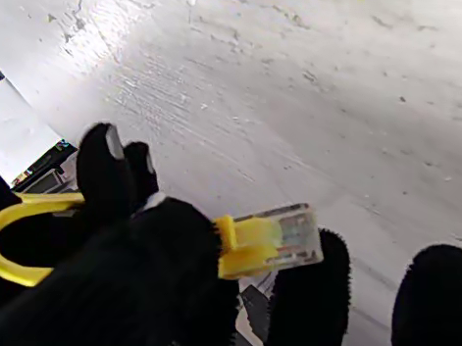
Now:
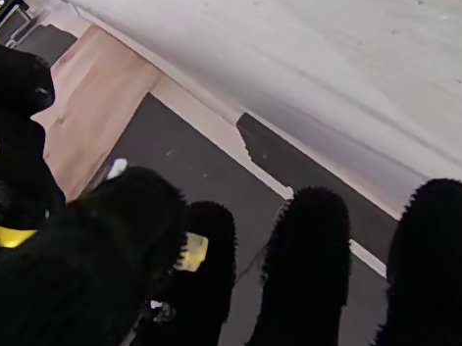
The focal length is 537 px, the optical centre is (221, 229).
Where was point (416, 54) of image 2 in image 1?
[422, 214]
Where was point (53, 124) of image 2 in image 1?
hidden
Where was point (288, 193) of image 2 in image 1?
out of view
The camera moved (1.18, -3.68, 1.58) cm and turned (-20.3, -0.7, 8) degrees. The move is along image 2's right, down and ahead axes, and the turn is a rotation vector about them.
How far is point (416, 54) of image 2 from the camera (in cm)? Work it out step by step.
In image 1: (422, 214)
Lens distortion: small
With the camera's turn undone = (422, 214) rotated by (20.3, 0.7, -8) degrees = (429, -19)
Disparity in y = -19 - 54 = -73 px
Pixels from centre = -19 - 229 = -248 px
Depth = (focal length * move down - pixels from centre * move ahead) / disparity = (537 * (-3.68) - (-248) * 1.58) / (-73) = (-1976.16 - (-391.84)) / (-73) = -1584.32 / (-73) = 21.7 cm
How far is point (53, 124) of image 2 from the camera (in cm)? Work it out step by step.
In image 1: hidden, so can't triangulate
Depth: about 86.7 cm
